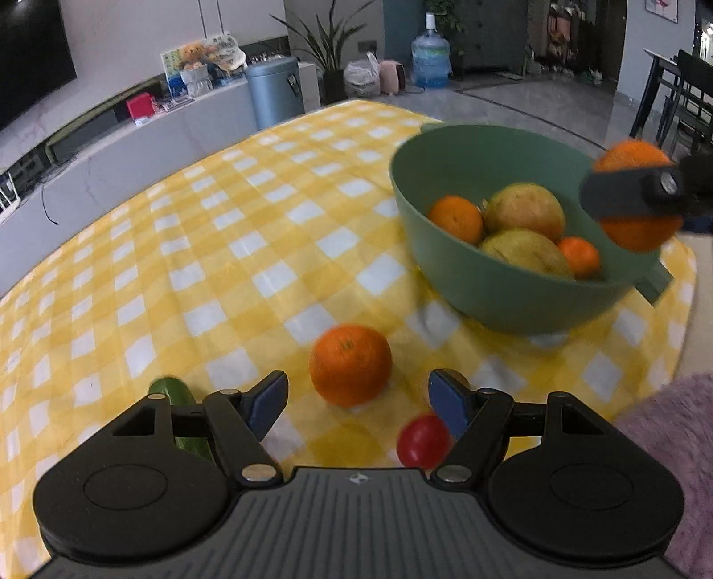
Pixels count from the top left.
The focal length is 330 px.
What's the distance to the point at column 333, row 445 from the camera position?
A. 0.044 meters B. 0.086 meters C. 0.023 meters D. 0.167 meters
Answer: D
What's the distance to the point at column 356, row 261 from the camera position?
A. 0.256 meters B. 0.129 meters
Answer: A
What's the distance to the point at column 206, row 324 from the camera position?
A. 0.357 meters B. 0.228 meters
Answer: B
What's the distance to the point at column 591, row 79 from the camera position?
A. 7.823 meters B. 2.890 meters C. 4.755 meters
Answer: B
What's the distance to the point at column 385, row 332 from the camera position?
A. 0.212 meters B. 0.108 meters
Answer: A
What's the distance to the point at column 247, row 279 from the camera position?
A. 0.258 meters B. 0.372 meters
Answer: A
